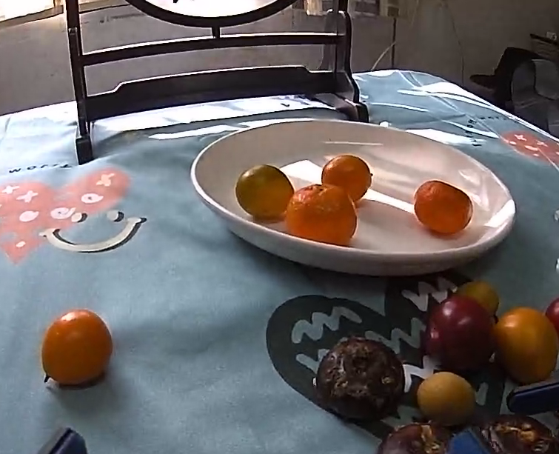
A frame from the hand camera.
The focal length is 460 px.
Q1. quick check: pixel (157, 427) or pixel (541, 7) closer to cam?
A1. Closer: pixel (157, 427)

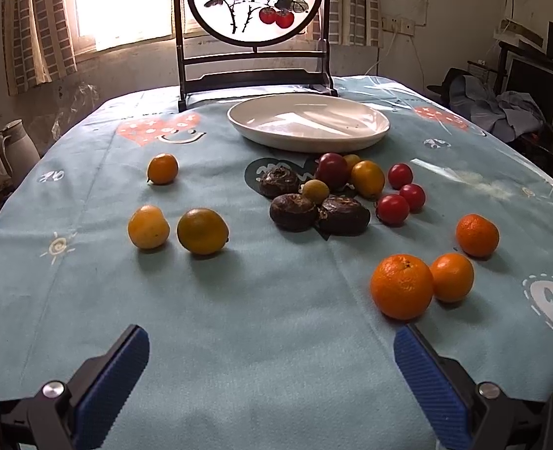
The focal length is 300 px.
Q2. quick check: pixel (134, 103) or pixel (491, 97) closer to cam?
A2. Closer: pixel (134, 103)

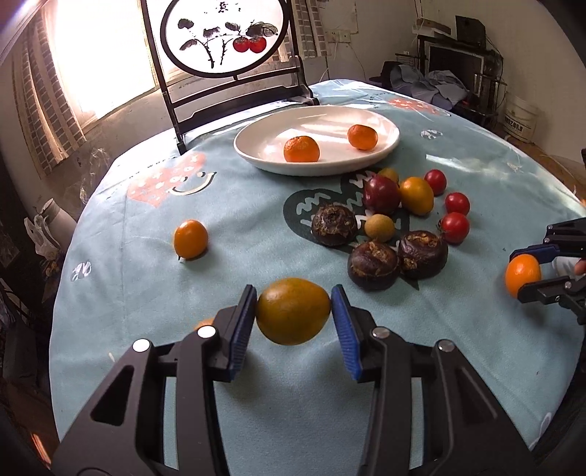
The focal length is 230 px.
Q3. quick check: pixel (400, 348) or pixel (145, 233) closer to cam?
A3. Closer: pixel (400, 348)

